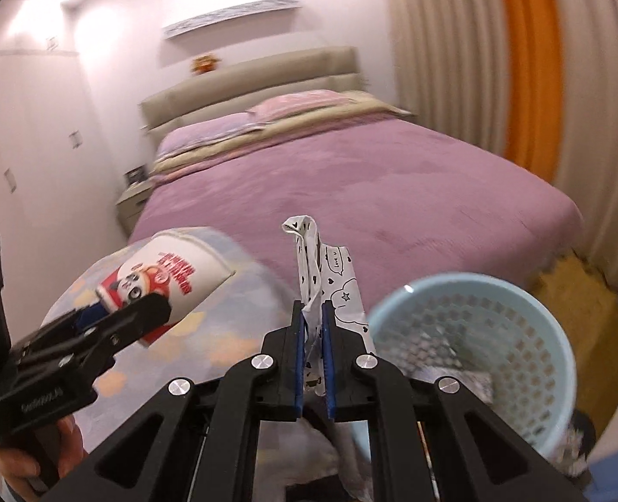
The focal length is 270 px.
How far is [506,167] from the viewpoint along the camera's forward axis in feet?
2.808

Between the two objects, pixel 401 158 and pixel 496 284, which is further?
pixel 401 158

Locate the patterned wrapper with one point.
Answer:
(335, 285)

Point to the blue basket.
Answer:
[569,355]

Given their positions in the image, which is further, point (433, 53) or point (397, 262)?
point (433, 53)

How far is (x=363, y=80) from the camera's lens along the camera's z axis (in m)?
2.080

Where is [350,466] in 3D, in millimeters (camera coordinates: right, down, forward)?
(66, 357, 329)

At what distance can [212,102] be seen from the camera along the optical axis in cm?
174.4

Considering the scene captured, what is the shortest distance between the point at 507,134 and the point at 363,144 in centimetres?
100.7

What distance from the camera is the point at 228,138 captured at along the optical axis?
4.814 feet

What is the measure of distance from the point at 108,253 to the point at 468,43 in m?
2.951

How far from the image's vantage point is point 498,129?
1.256 meters

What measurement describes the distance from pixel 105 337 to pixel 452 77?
2.202 metres

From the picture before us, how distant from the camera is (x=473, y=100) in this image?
136.2 centimetres

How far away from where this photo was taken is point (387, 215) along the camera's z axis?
727 mm

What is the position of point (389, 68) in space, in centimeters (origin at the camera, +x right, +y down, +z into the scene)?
(77.3, -176.6, 205.5)

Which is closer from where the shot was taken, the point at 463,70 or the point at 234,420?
the point at 234,420

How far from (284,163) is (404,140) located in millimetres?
635

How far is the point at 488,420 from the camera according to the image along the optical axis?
4.8cm
